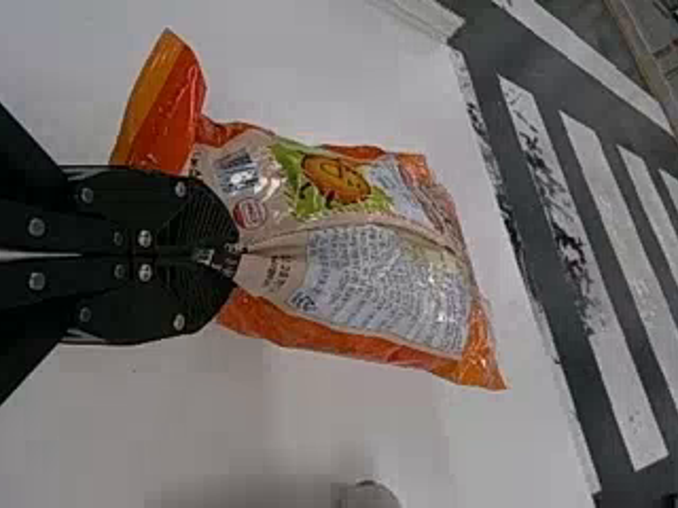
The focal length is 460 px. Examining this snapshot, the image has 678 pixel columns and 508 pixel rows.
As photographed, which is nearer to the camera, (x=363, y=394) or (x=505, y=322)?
(x=363, y=394)

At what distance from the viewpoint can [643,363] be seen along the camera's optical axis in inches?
92.05

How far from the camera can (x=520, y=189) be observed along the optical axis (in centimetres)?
230.0

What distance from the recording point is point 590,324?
216.6 centimetres

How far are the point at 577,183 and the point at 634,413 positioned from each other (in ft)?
4.64

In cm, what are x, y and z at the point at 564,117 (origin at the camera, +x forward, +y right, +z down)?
(314.0, 161.2, -97.8)

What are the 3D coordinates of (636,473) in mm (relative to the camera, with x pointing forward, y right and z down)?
(1895, 1303, 963)

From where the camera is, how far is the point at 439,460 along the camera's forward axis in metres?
0.38

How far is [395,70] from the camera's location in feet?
1.93

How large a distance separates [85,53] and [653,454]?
2613 millimetres

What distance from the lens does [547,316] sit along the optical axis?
6.475ft

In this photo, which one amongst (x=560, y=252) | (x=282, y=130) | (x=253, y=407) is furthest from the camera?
(x=560, y=252)

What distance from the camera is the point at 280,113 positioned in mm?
437

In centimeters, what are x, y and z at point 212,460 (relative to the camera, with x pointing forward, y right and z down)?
(28.2, -7.4, 12.3)

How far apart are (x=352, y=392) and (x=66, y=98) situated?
28.8 centimetres

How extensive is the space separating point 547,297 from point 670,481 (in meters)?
1.07

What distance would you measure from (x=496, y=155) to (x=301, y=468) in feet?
7.41

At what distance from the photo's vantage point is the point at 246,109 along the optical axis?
414 millimetres

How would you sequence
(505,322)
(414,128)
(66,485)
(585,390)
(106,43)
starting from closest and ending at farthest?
1. (66,485)
2. (106,43)
3. (505,322)
4. (414,128)
5. (585,390)

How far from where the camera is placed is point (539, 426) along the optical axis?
0.47 m

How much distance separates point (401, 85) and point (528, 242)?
69.37 inches

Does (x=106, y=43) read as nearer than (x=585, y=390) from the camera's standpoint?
Yes

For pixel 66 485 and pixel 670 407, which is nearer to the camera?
pixel 66 485
